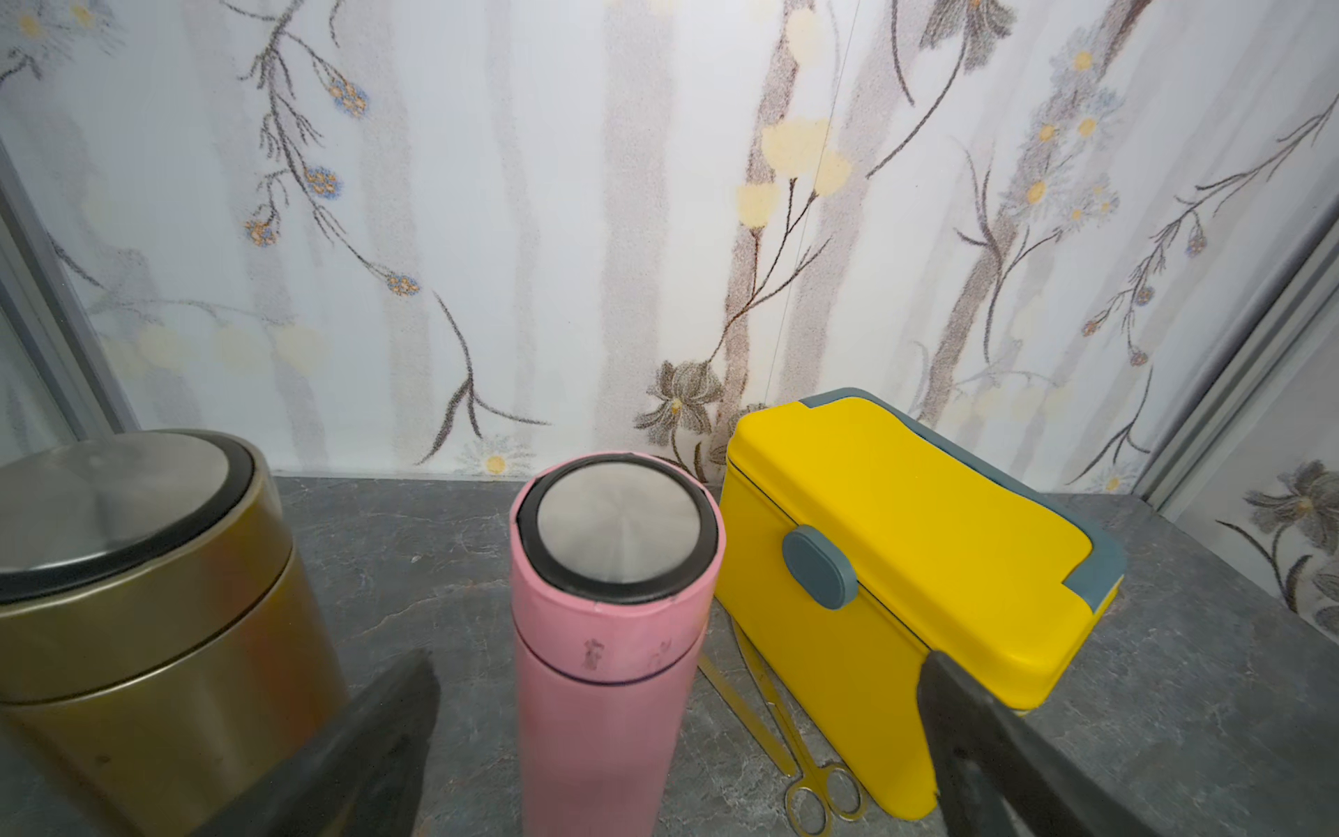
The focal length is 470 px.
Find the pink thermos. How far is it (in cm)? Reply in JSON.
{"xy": [604, 710], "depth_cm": 13.3}
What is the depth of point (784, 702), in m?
0.316
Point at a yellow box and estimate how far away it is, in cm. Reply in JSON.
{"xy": [905, 580], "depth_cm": 22.8}
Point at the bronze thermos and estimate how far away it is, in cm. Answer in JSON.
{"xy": [144, 615], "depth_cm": 10.3}
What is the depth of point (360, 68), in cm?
32.1
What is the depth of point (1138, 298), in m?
0.503
